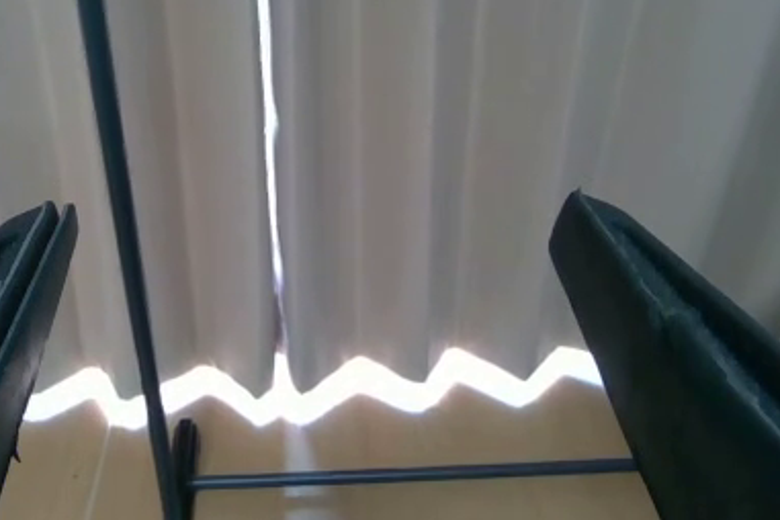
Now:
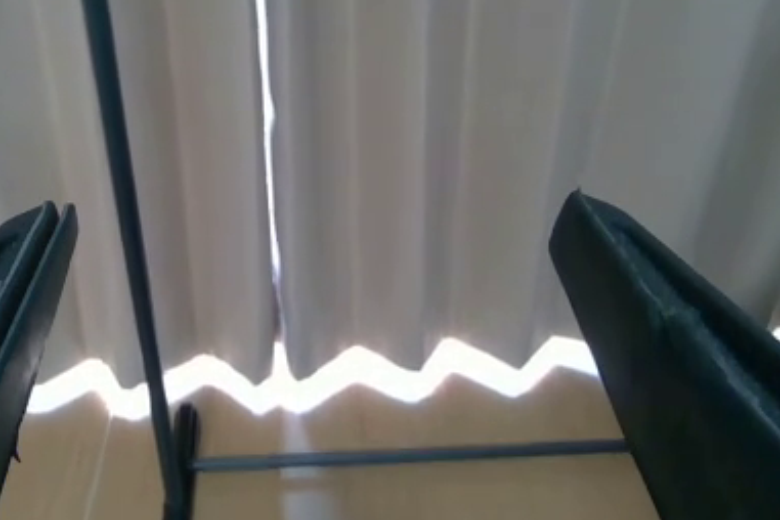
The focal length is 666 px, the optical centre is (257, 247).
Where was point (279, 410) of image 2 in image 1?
[280, 422]
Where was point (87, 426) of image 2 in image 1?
[84, 436]
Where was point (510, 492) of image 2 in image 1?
[518, 509]
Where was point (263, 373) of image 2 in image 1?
[264, 385]
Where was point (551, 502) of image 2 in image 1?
[561, 519]
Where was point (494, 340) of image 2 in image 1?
[499, 350]
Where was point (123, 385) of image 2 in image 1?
[121, 395]
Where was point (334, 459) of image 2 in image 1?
[338, 477]
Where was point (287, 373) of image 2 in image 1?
[289, 385]
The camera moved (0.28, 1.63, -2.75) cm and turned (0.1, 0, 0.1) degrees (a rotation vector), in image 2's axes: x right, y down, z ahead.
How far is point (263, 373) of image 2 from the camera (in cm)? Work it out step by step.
Match in image 1: (264, 385)
Lens distortion: small
With the camera's turn undone = (264, 385) rotated by (-0.1, 0, -0.1) degrees = (264, 386)
Disparity in y = 386 - 373 = 13 px
Pixels from centre = 386 - 247 = 139 px
Depth = (focal length · move down - pixels from centre · move ahead) / disparity = (666 · 1.63 - 139 · (-2.75)) / 13 = (1085.58 - (-382.25)) / 13 = 1467.83 / 13 = 112.9 cm
